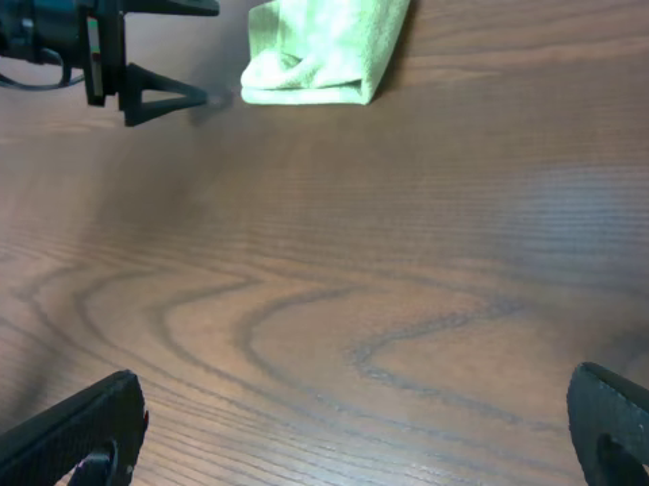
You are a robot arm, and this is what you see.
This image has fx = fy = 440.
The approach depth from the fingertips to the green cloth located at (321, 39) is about 34.6 centimeters.
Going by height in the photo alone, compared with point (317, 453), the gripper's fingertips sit higher.
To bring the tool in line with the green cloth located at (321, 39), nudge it left.
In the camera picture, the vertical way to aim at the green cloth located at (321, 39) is up.
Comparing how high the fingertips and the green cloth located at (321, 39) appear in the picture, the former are lower.
